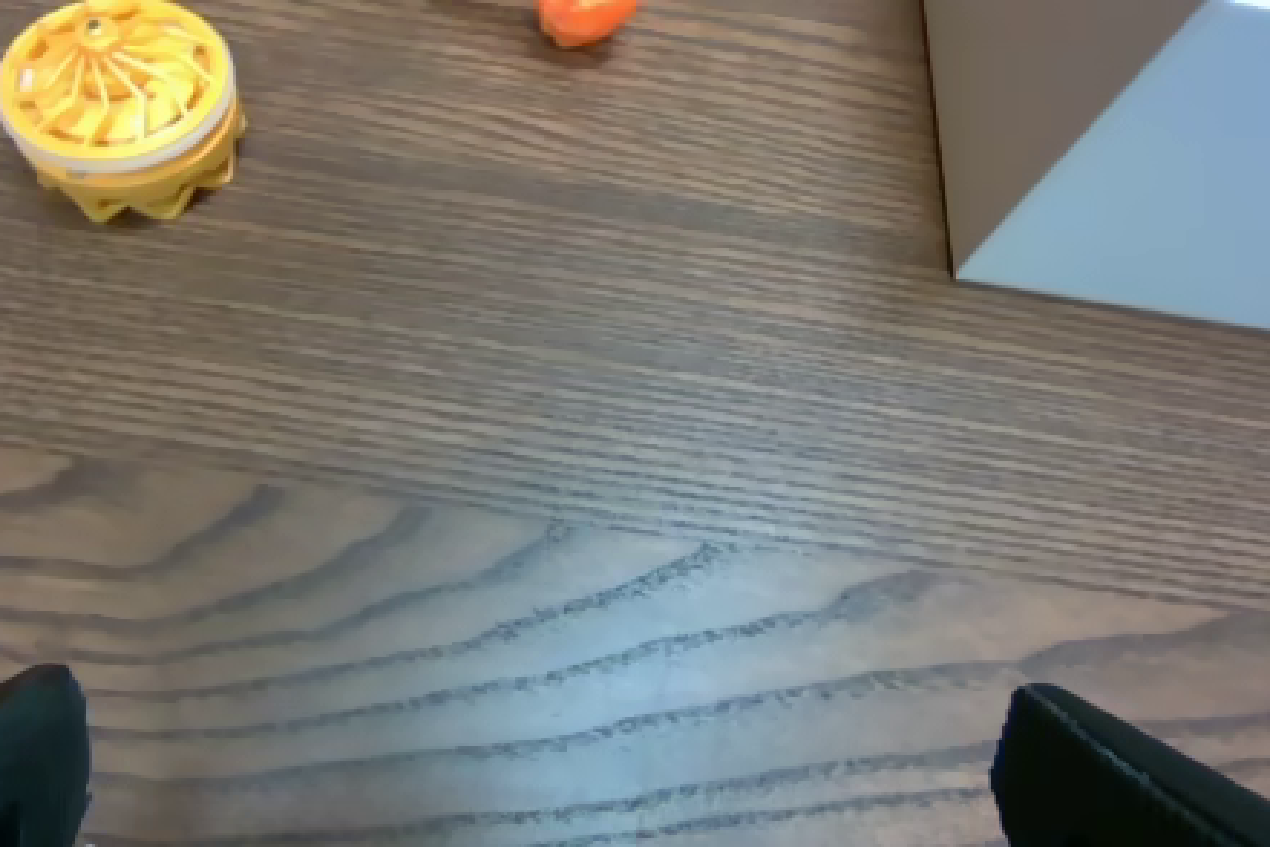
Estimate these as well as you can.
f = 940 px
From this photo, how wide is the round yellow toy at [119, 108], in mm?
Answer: 50 millimetres
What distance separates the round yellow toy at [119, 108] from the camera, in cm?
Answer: 20.2 centimetres
